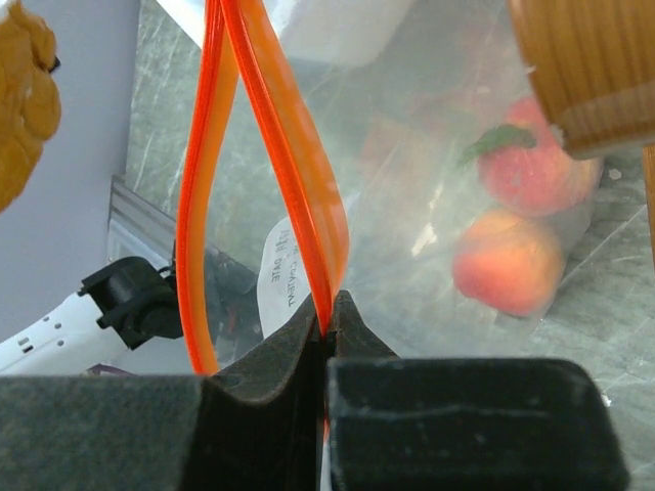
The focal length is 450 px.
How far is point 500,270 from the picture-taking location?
0.885 ft

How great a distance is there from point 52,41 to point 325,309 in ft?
0.445

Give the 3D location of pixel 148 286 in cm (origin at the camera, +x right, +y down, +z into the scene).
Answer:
(-18.1, 4.2, 45.9)

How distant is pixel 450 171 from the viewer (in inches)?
13.96

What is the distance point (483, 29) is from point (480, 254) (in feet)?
0.567

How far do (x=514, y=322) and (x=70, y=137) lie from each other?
62.4cm

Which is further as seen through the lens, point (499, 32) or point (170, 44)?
point (170, 44)

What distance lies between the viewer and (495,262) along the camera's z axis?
0.273 metres

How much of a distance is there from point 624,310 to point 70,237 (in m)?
0.728

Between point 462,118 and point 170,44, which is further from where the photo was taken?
point 170,44

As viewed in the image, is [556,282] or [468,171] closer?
[556,282]

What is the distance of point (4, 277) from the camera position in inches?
25.59

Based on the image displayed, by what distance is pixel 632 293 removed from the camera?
283mm

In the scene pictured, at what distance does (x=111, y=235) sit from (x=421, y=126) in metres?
0.577

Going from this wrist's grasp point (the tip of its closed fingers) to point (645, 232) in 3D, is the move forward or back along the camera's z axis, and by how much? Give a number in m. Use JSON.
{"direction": "forward", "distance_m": 0.125}

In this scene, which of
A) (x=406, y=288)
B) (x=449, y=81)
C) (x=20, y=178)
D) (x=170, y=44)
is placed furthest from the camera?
(x=170, y=44)

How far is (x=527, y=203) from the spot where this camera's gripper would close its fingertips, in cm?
16.7

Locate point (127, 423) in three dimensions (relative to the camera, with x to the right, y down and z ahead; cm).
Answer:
(-1.4, 1.3, 3.2)

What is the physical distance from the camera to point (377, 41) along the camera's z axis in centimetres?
38.2

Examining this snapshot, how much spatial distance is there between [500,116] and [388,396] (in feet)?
1.099

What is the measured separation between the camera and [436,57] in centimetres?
35.0

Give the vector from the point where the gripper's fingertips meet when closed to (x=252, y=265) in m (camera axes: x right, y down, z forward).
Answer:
(-0.089, 0.005, 0.376)

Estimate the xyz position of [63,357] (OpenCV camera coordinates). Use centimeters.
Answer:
(-24.5, 10.4, 42.2)

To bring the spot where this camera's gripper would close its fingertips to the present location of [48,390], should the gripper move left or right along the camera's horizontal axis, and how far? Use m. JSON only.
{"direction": "left", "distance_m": 0.022}

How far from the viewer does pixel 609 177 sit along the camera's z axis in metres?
0.284

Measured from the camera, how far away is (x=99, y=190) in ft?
2.308

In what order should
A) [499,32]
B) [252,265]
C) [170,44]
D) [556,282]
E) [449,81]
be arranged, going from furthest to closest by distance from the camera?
1. [170,44]
2. [252,265]
3. [449,81]
4. [499,32]
5. [556,282]
